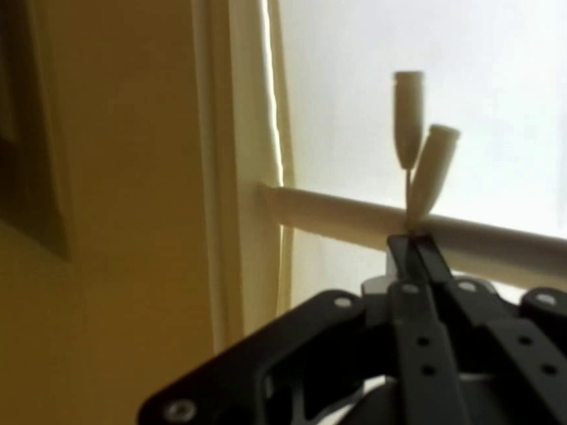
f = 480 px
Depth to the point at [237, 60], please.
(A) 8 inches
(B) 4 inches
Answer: (A)
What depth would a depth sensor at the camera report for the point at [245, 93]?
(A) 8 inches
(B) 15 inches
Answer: (A)
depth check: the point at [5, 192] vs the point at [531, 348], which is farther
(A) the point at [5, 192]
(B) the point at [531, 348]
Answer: (A)
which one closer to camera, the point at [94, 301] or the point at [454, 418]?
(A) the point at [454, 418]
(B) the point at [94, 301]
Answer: (A)
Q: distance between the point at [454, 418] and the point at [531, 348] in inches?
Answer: 1 inch
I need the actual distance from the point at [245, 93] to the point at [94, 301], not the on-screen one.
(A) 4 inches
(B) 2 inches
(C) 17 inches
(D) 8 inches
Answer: (D)
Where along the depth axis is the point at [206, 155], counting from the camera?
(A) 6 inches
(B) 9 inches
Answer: (B)
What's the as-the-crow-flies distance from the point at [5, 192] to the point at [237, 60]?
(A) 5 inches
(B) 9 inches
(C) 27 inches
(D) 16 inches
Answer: (D)
